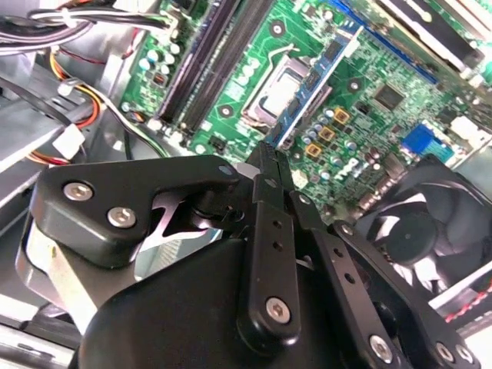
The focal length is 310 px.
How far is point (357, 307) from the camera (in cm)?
7.7
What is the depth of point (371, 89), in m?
0.243
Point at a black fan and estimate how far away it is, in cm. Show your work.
Location: (418, 231)
Edge pixels: (399, 264), (477, 189)
Size in the image = sqrt((477 - 399)^2 + (264 - 189)^2) = 108 px
True size: about 6.3 cm
Depth = focal length * true size / size in the image = 310 * 6.3 / 108 = 18.1 cm
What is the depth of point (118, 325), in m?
0.054
